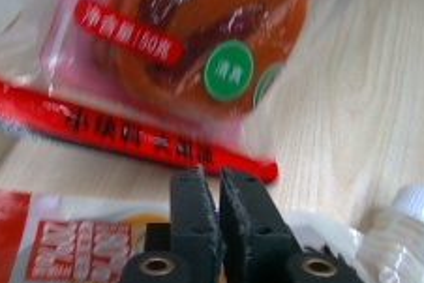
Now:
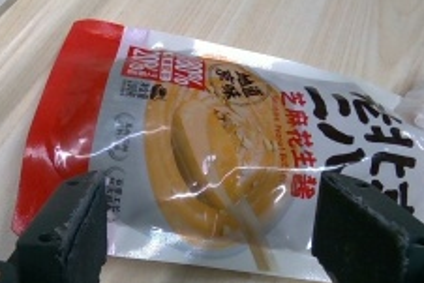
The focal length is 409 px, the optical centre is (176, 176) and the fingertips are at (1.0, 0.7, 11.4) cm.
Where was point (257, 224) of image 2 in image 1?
out of view
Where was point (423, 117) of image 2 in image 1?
[387, 271]
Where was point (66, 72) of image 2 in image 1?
out of view
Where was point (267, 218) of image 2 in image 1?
out of view
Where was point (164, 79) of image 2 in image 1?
[79, 276]
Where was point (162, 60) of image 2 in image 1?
[78, 240]
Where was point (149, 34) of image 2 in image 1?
[61, 200]
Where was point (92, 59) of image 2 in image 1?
out of view
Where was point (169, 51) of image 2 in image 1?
[88, 220]
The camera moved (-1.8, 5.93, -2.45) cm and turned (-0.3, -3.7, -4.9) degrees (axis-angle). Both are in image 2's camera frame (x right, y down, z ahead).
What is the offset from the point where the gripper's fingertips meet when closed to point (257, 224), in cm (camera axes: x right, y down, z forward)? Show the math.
In image 1: out of view, so can't triangulate
Estimated depth ≈ 12.9 cm
Right of the camera = (x − centre x) × depth / focal length = (257 − 176) × 12.9 / 409 = 2.6 cm
Down from the camera = (y − centre y) × depth / focal length = (224 − 176) × 12.9 / 409 = 1.5 cm
From the fingertips = (right, down, depth) − fingertips = (2.6, 1.5, 12.9) − (1.0, 0.7, 11.4) = (1.6, 0.8, 1.5) cm
Is that point where the fingertips would close? maybe
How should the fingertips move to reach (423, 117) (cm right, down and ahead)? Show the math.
In image 1: (387, 271)
Lens distortion: small
Without the rotation = (387, 271) rotated by (0.3, 3.7, 4.9) degrees = (412, 292)
Shift in y = 292 − 117 = 175 px
Pixels from centre = 292 − 176 = 116 px
Depth = (focal length × move down − pixels from centre × move ahead) / shift = (409 × 5.93 − 116 × (-2.45)) / 175 = (2425.37 − (-284.2)) / 175 = 2709.57 / 175 = 15.5 cm
Right of the camera = (x − centre x) × depth / focal length = (423 − 176) × 15.5 / 409 = 9.4 cm
Down from the camera = (y − centre y) × depth / focal length = (117 − 176) × 15.5 / 409 = -2.2 cm
From the fingertips = (right, down, depth) − fingertips = (9.4, -2.2, 15.5) − (1.0, 0.7, 11.4) = (8.4, -2.9, 4.1) cm
Is that point where the fingertips would close? no
